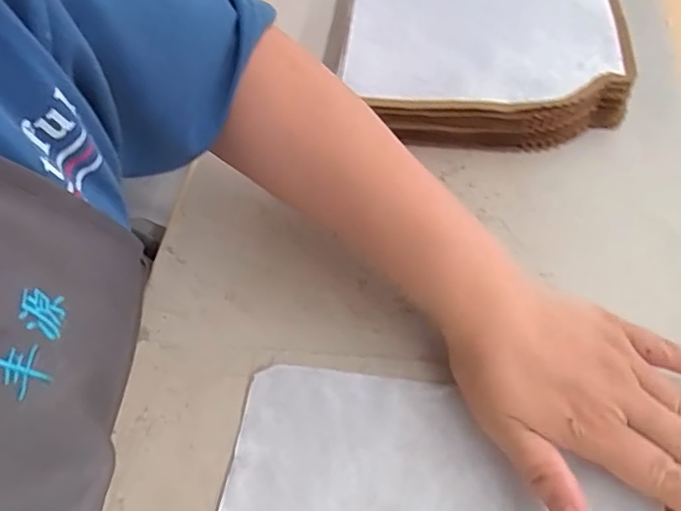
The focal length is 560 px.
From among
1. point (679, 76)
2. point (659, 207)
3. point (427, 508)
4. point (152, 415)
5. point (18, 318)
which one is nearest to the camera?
point (18, 318)

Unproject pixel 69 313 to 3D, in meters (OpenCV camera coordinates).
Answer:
(-0.100, 0.022, 0.214)

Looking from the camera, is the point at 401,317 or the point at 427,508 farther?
the point at 401,317

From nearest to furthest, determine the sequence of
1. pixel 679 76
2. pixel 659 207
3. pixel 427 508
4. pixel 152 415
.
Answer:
pixel 427 508 < pixel 152 415 < pixel 659 207 < pixel 679 76

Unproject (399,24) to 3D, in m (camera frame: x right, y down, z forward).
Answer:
(0.048, -0.183, 0.446)

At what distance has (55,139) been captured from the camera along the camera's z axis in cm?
23.4

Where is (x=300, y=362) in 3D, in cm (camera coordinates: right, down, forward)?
(-2.2, 6.1, 31.7)

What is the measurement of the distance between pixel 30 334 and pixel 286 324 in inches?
6.18

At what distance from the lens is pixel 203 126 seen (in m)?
0.307

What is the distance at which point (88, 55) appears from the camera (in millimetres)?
236

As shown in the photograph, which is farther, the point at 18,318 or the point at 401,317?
the point at 401,317

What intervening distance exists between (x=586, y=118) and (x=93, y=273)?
34.8cm

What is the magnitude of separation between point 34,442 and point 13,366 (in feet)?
0.094

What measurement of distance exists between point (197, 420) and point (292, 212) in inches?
5.90

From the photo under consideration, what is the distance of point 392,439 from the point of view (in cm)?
28.6

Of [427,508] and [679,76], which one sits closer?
[427,508]

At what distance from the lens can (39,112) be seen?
0.224m

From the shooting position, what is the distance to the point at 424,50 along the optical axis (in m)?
0.423

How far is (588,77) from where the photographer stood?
40.4 cm

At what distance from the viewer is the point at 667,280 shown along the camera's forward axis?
334 mm

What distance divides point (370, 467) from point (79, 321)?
0.154 meters

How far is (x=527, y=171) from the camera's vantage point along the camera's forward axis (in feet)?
1.288

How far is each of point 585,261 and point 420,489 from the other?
7.06 inches
